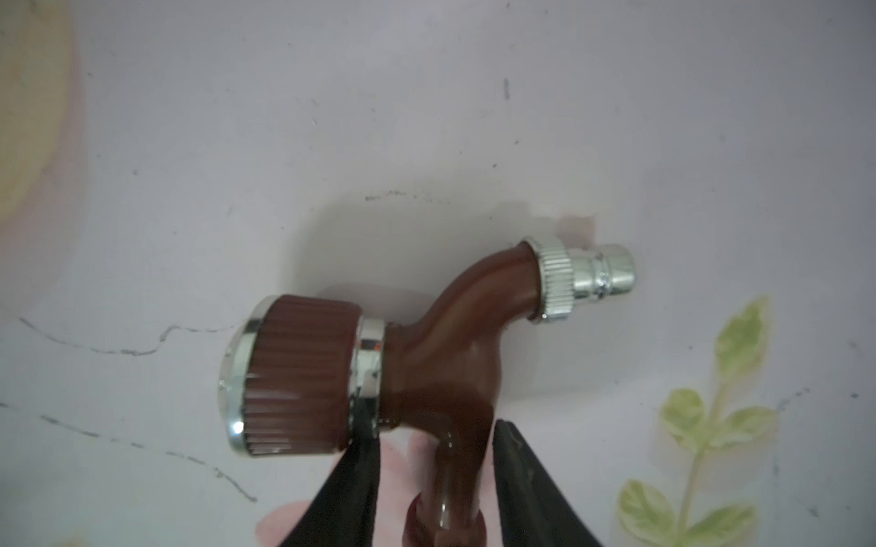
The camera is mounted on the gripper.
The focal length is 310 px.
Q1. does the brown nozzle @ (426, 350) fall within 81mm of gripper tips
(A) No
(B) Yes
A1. B

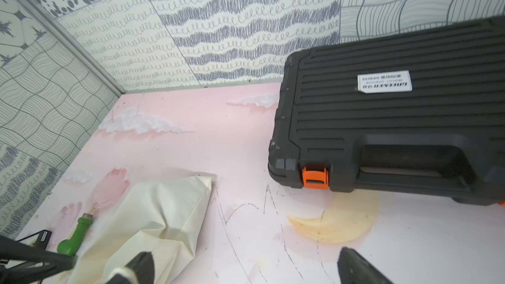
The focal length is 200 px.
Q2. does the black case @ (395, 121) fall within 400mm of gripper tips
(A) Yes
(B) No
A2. A

